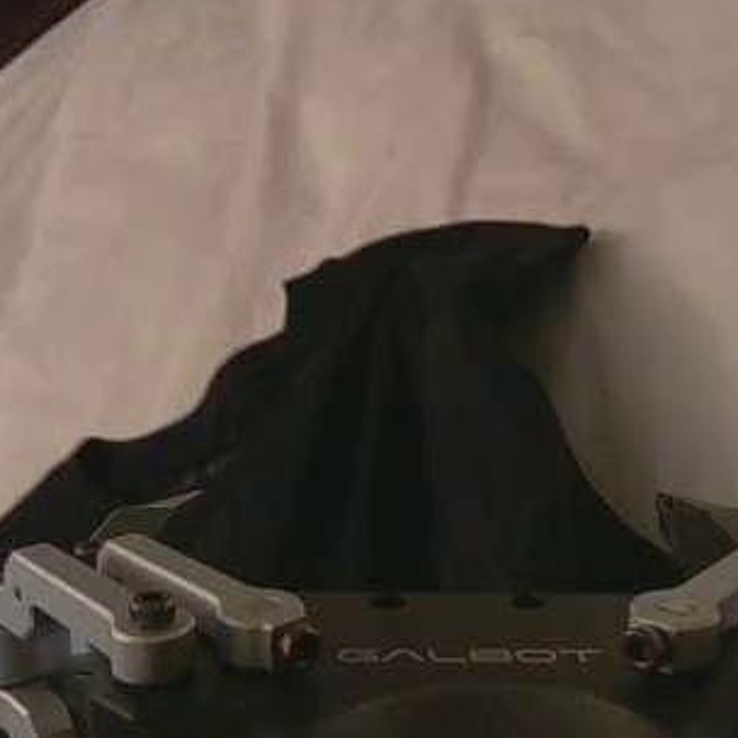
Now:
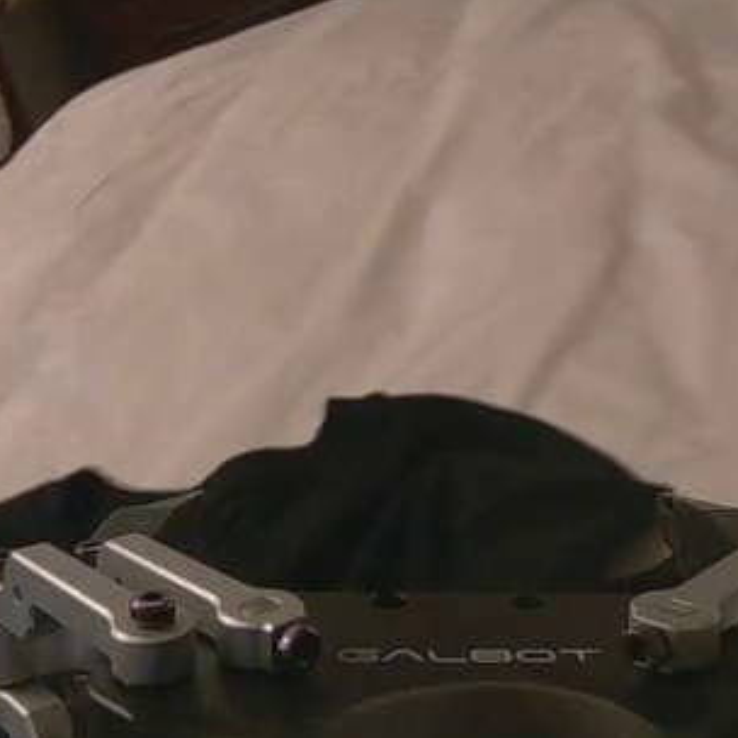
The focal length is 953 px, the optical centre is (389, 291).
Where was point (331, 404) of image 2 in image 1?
[287, 287]
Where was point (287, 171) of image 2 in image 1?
[148, 134]
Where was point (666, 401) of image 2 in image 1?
[570, 166]
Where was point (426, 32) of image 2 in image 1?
out of view
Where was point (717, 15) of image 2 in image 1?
out of view
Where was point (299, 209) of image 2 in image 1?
[177, 159]
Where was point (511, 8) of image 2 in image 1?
out of view
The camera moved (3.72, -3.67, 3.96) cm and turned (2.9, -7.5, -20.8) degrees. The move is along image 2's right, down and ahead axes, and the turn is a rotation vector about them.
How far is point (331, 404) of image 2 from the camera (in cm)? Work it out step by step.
In image 1: (287, 287)
Lens distortion: small
Without the rotation = (287, 287) rotated by (-2.9, 7.5, 20.8) degrees = (409, 321)
Parallax in y = 321 - 404 = -83 px
Pixels from centre = 321 - 291 = 30 px
Depth = (focal length * move down - pixels from centre * move ahead) / parallax = (953 * (-3.67) - 30 * 3.96) / (-83) = (-3497.51 - 118.8) / (-83) = -3616.31 / (-83) = 43.6 cm
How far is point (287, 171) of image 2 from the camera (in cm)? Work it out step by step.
In image 1: (148, 134)
Lens distortion: small
Without the rotation = (148, 134) rotated by (-2.9, 7.5, 20.8) degrees = (336, 134)
Parallax in x = 336 - 287 = 49 px
Pixels from centre = 336 - 389 = -53 px
Depth = (focal length * move right - pixels from centre * move ahead) / parallax = (953 * 3.72 - (-53) * 3.96) / 49 = (3545.16 - (-209.88)) / 49 = 3755.04 / 49 = 76.6 cm
